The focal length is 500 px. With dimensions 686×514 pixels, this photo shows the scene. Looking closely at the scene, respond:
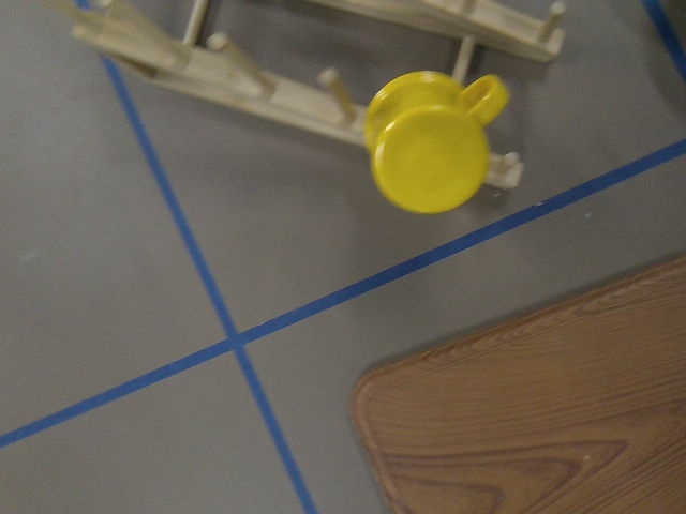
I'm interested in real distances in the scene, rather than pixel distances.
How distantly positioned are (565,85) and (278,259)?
0.844ft

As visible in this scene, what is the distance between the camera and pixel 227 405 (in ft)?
1.353

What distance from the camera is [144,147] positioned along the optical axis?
41.9 centimetres

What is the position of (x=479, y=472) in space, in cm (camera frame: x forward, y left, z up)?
(36.9, -10.1, -15.9)

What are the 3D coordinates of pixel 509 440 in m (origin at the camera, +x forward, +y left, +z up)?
(0.366, -0.122, -0.134)

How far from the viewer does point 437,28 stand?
1.228 ft

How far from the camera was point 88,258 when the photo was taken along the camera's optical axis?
428mm

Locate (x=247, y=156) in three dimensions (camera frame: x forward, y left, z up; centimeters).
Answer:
(40.7, 7.8, 8.4)

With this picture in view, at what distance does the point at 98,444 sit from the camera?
1.410ft

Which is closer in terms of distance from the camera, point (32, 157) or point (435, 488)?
point (435, 488)

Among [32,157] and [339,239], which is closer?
[339,239]

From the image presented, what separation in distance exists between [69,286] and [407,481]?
12.83 inches

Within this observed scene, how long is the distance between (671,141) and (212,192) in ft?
1.156

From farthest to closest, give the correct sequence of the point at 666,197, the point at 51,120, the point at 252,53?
the point at 51,120, the point at 252,53, the point at 666,197

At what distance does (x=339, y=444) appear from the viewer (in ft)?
1.310

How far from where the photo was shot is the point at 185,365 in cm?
41.7

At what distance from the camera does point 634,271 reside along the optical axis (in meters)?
0.366

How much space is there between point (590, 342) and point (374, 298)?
0.159 m

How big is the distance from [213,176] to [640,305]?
1.112 feet

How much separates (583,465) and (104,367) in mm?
389

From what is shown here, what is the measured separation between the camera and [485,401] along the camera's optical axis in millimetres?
368

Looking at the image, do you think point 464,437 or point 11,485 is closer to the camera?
point 464,437

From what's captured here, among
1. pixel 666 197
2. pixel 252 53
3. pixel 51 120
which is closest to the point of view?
pixel 666 197
